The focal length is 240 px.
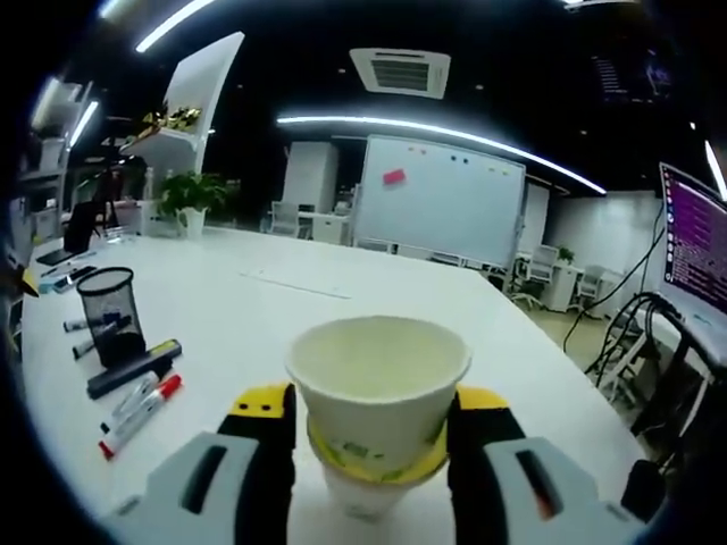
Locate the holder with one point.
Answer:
(110, 318)

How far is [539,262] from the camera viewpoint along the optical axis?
9.696 ft

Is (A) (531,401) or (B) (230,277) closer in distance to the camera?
(A) (531,401)

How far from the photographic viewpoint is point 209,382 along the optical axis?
18.6 cm

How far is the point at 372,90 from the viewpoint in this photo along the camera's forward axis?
233.6 centimetres

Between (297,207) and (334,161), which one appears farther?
(334,161)

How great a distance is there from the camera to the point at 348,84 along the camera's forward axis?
247.8cm

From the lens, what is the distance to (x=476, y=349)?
1.140 ft

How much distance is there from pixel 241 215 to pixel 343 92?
3.35 meters

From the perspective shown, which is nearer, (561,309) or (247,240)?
(247,240)

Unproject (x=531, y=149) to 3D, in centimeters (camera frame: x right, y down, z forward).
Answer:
(281.4, -221.4, 318.7)

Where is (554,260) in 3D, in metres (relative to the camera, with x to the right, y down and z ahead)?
(2.783, -0.187, 2.918)

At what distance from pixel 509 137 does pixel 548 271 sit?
7.546 ft

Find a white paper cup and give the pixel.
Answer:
[377, 380]

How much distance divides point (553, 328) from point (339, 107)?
4572 millimetres

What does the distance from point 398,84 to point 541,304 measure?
3.73m

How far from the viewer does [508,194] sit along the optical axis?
1095 millimetres

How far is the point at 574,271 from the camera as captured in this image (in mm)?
2879

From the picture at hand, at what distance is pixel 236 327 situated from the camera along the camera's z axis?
300 millimetres

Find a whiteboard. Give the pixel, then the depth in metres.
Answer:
[443, 216], 1.195 metres
